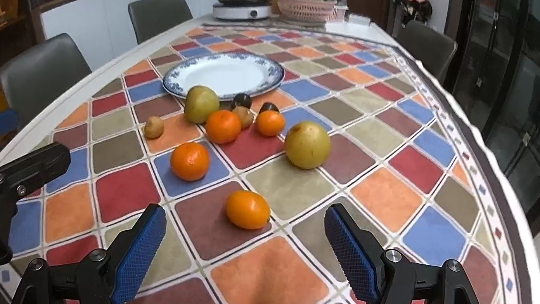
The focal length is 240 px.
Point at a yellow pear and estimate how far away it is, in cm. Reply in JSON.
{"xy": [307, 145], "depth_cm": 22.5}
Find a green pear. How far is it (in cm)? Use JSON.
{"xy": [202, 104], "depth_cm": 29.1}
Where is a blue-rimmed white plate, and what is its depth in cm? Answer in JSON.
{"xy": [273, 70], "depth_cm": 42.7}
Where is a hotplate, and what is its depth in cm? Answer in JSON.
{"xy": [240, 12], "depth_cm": 80.9}
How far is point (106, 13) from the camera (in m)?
0.973
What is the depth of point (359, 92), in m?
0.389
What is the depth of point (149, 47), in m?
0.640
